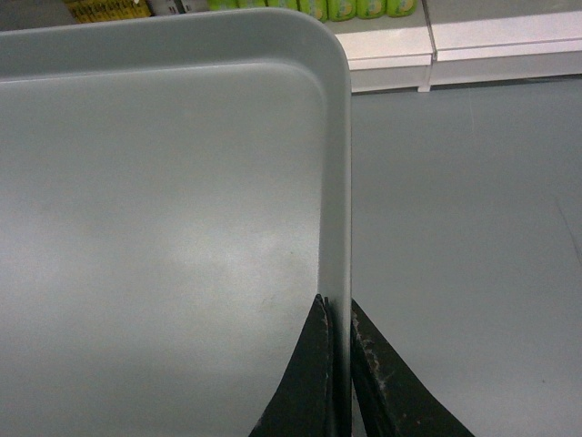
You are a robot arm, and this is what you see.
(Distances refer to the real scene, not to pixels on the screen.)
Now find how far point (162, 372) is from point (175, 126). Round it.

Approx. 3 inches

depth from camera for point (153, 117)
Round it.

Approx. 5 inches

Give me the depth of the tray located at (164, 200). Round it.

Approx. 5 inches

